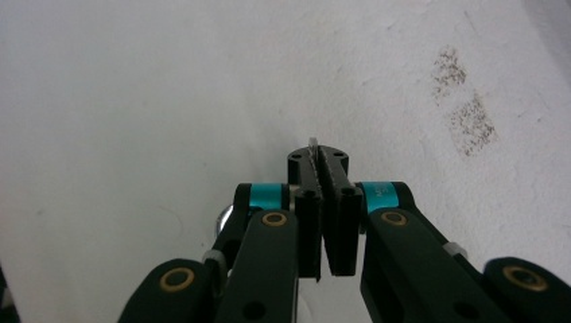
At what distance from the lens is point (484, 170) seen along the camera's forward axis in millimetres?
136

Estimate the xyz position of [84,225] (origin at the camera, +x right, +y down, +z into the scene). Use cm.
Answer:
(-8.3, 2.6, 11.9)

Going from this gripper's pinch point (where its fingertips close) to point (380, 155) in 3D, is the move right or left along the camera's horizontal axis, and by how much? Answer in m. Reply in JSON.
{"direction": "right", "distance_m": 0.034}

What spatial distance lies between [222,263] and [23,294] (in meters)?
0.10

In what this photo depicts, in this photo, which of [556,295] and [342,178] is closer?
[556,295]

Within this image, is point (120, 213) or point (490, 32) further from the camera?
point (490, 32)

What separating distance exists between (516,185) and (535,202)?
0.01 metres

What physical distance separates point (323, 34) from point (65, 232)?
143mm

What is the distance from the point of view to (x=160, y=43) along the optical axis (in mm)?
134

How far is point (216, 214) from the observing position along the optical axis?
0.12 meters

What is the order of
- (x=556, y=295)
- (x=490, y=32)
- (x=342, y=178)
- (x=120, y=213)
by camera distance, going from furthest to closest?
(x=490, y=32), (x=120, y=213), (x=342, y=178), (x=556, y=295)

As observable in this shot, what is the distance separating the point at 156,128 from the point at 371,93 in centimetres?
9.9

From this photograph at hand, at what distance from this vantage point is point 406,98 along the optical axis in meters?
0.14

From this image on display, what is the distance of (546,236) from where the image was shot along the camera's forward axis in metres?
0.13

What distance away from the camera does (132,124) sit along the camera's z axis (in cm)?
12.7

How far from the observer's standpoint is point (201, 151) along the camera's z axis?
0.13m

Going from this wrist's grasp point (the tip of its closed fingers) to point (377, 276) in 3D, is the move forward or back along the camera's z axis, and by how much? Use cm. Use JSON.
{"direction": "back", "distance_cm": 4.4}

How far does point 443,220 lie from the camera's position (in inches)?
5.12

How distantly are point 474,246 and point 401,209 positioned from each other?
0.08 m

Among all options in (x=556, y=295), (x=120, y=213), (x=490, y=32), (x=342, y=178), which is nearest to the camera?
(x=556, y=295)

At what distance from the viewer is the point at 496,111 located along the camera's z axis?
0.14 metres

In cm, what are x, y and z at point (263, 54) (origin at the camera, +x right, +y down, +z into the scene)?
(-1.0, -5.0, 13.7)

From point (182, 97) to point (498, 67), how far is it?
0.509 ft

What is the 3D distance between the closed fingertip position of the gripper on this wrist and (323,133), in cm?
2.9

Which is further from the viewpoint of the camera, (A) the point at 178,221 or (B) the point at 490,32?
(B) the point at 490,32

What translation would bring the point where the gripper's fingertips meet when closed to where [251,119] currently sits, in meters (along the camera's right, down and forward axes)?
(-0.024, -0.025, 0.019)

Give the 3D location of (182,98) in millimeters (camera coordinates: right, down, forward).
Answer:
(-46, -28, 130)
